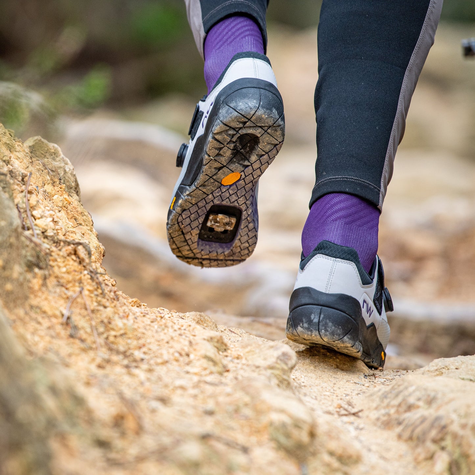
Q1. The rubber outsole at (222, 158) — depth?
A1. It's roughly 34.9 inches from the lens.

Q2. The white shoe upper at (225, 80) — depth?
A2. It's roughly 34.4 inches from the lens.

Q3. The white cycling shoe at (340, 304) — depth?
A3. It's roughly 32.3 inches from the lens.

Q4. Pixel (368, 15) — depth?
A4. It's roughly 33.6 inches from the lens.

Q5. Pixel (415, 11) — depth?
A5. It's roughly 33.3 inches from the lens.

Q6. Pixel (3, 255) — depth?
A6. It's roughly 25.0 inches from the lens.

